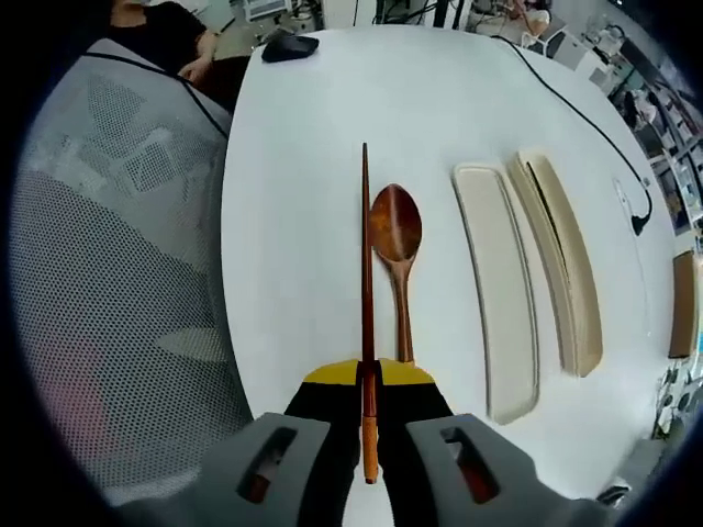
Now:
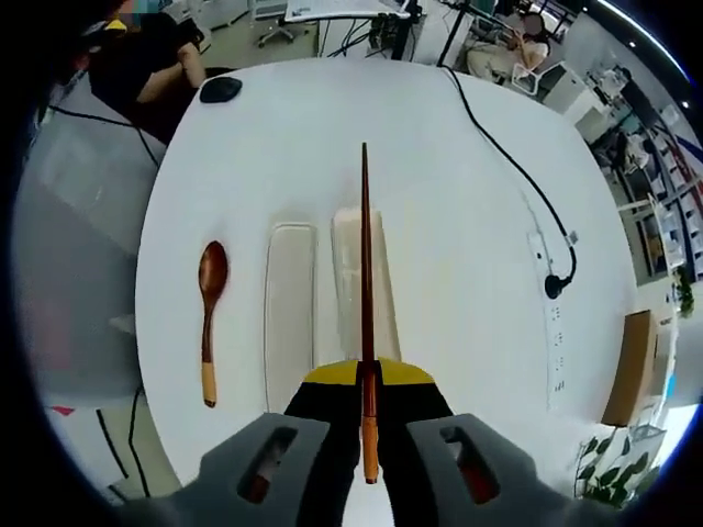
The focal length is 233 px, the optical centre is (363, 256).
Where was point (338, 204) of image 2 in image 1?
[500, 148]
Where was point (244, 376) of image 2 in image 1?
[464, 361]
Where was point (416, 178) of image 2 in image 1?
[539, 129]
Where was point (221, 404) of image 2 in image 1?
hidden
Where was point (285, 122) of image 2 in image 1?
[396, 72]
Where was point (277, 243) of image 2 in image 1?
[465, 186]
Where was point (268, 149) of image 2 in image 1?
[397, 94]
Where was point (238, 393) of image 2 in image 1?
[456, 388]
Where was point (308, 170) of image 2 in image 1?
[455, 115]
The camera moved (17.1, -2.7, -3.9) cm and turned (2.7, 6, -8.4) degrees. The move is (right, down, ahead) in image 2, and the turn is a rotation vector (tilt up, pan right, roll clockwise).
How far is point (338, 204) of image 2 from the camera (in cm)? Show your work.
Same point in image 1: (500, 148)
Lens distortion: too large to triangulate
Depth by eye ≈ 26.2 cm
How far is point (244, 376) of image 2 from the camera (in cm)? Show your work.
Same point in image 1: (464, 361)
Lens distortion: too large to triangulate
Depth by eye ≈ 19.5 cm
